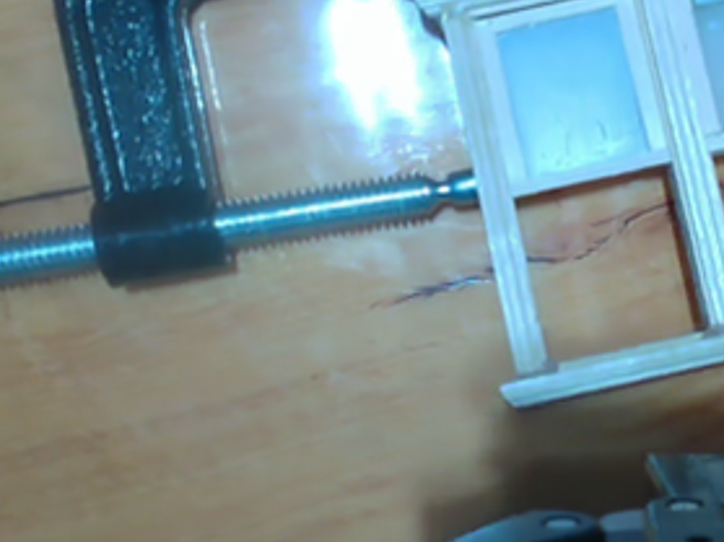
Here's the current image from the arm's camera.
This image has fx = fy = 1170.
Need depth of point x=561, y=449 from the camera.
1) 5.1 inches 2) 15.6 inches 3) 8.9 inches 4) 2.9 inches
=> 2)
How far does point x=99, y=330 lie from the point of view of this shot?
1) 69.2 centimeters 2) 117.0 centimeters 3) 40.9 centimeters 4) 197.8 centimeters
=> 3)
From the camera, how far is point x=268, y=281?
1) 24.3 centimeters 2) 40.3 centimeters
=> 2)
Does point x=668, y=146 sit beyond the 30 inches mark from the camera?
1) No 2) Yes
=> 1)
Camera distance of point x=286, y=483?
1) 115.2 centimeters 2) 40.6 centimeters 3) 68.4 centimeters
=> 2)
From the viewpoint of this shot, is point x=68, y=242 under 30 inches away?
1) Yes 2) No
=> 1)
